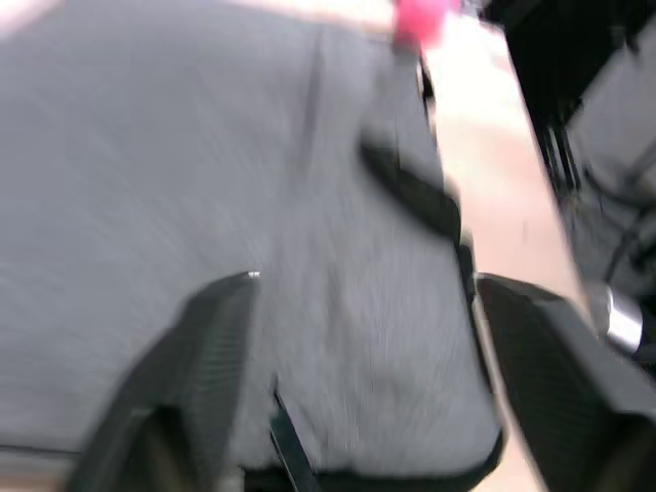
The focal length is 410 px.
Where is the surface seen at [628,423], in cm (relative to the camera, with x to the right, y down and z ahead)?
(4.3, 2.6, 5.8)

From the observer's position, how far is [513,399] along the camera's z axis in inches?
3.14

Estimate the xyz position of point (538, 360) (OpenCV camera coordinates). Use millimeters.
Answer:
(38, 21, 73)

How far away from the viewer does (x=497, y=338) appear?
0.091 metres

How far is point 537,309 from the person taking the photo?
0.076 m

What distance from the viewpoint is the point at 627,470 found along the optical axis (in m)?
0.058

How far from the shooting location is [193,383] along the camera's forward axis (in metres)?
0.062

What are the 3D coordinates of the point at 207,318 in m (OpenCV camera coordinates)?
(-0.023, 0.013, 0.075)

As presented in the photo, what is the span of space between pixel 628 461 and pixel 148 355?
0.075 meters

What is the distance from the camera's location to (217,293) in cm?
8.4

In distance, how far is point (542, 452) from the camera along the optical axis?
0.071m

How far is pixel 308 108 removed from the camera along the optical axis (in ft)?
0.834

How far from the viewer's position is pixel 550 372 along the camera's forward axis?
0.069 meters
